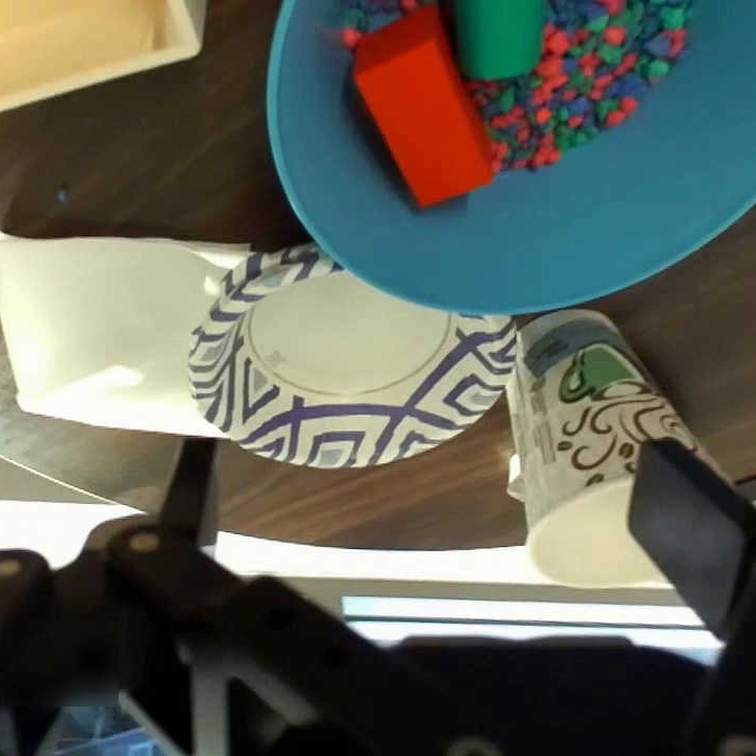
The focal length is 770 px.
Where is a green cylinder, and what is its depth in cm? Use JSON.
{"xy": [500, 36], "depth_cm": 26.4}
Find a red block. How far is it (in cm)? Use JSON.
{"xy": [424, 111], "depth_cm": 27.1}
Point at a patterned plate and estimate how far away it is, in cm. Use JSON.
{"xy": [352, 419], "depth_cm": 41.0}
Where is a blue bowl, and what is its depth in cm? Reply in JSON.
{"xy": [608, 242], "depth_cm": 29.6}
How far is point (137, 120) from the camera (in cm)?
30.6
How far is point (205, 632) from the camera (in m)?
0.09
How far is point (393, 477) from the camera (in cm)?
48.0
